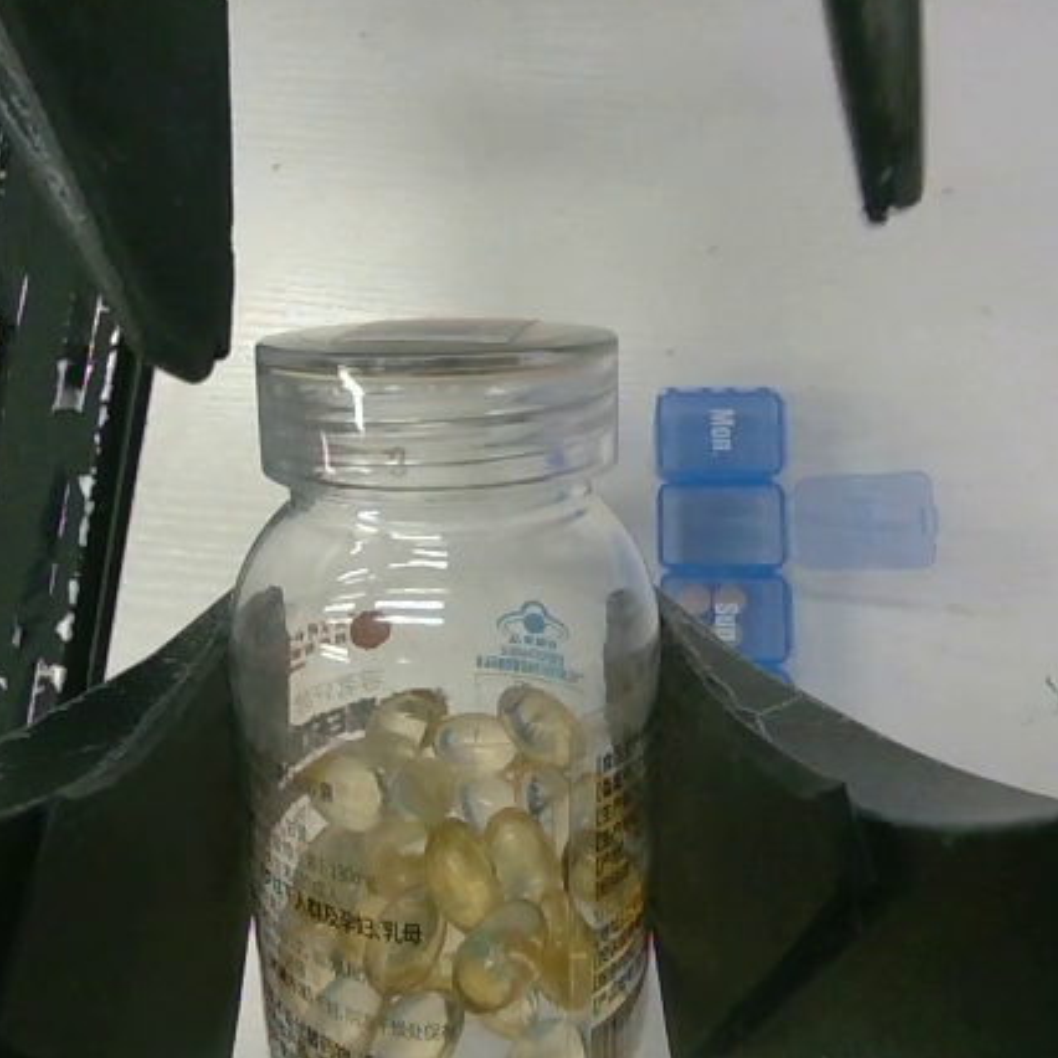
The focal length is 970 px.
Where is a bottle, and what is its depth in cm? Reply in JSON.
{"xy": [445, 614], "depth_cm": 9.6}
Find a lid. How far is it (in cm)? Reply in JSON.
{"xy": [411, 403], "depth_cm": 9.3}
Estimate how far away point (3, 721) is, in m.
0.325
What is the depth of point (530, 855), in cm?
9.9
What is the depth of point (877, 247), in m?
0.324
